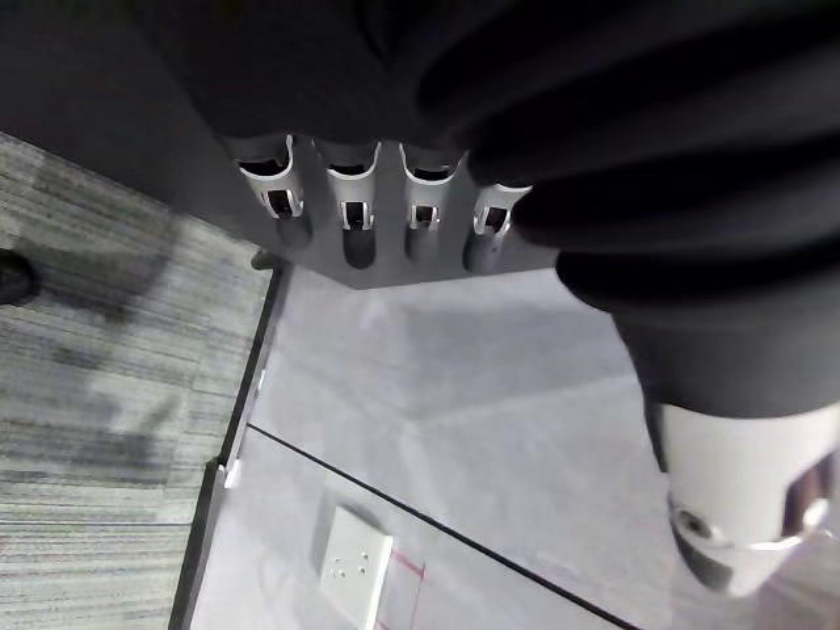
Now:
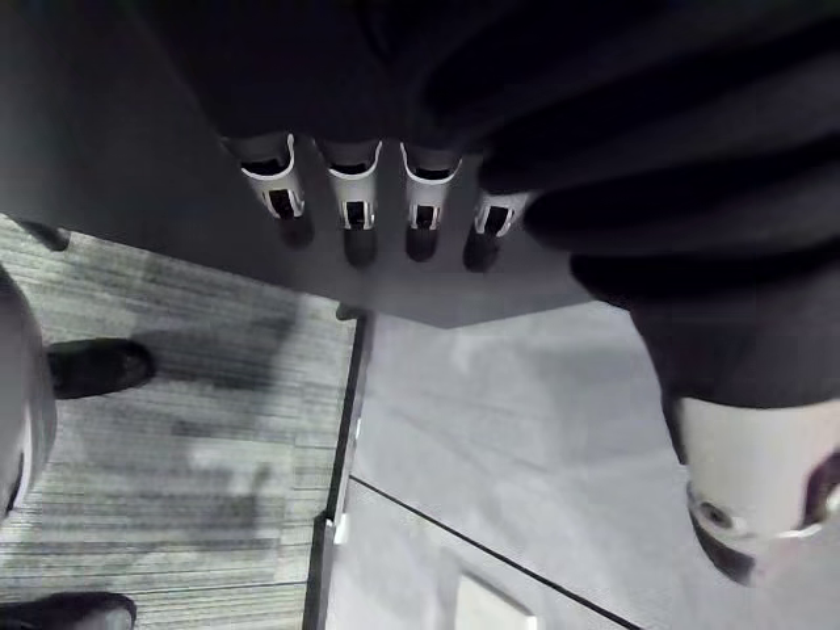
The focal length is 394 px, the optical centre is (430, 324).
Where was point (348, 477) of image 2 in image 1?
[246, 425]
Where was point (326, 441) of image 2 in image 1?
[226, 389]
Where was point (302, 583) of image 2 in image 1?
[186, 525]
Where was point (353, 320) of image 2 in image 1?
[269, 271]
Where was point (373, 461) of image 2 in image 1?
[272, 411]
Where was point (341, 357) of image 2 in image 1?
[252, 307]
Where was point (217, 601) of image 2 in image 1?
[91, 537]
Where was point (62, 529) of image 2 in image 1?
out of view
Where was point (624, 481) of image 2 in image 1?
[476, 425]
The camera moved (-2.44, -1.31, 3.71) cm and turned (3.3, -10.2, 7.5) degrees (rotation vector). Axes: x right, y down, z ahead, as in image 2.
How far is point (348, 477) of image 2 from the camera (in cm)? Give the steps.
Same point in image 1: (246, 425)
Lens distortion: small
With the camera's turn undone = (246, 425) rotated by (-3.3, 10.2, -7.5) degrees = (338, 460)
Shift in y = 460 - 477 = -17 px
Pixels from centre = 460 - 324 = 136 px
Depth = (focal length * move down - pixels from centre * move ahead) / shift = (394 * (-1.31) - 136 * 3.71) / (-17) = (-516.14 - 504.56) / (-17) = -1020.7 / (-17) = 60.0 cm
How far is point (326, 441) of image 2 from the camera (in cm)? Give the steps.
Same point in image 1: (226, 389)
Lens distortion: small
With the camera's turn undone = (226, 389) rotated by (-3.3, 10.2, -7.5) degrees = (317, 427)
Shift in y = 427 - 441 = -14 px
Pixels from centre = 427 - 324 = 103 px
Depth = (focal length * move down - pixels from centre * move ahead) / shift = (394 * (-1.31) - 103 * 3.71) / (-14) = (-516.14 - 382.13) / (-14) = -898.27 / (-14) = 64.2 cm
